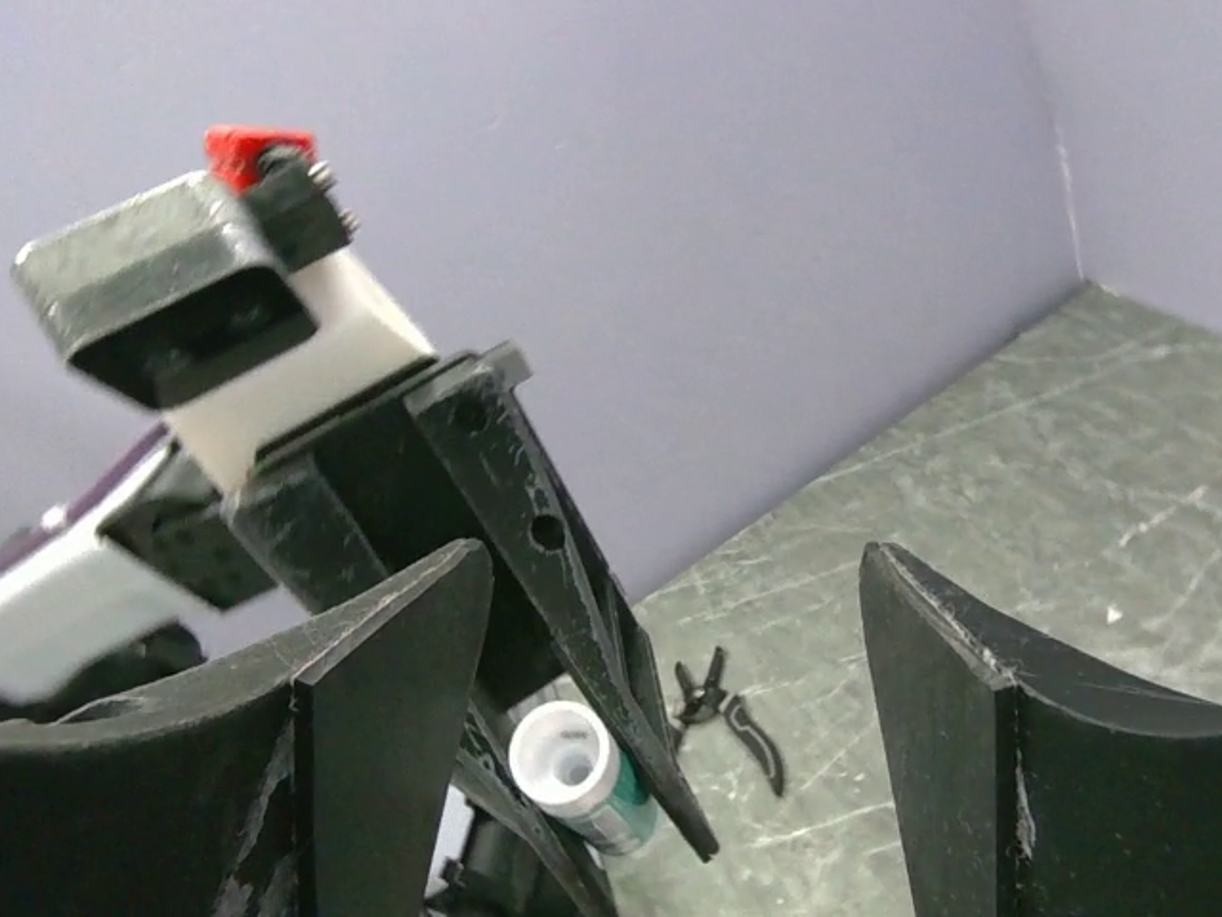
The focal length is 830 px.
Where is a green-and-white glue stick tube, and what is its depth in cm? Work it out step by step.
Position in the image: (571, 768)
Endpoints: (525, 718), (646, 839)
Span in pixels = sqrt((646 - 525)^2 + (839 - 718)^2) = 171 px
Real span: about 3.9 cm
Distance from the camera = focal length * real span / span in pixels = 830 * 3.9 / 171 = 18.9 cm
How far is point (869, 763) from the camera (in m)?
0.616
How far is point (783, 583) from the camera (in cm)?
78.8
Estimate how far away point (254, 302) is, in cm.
17.0
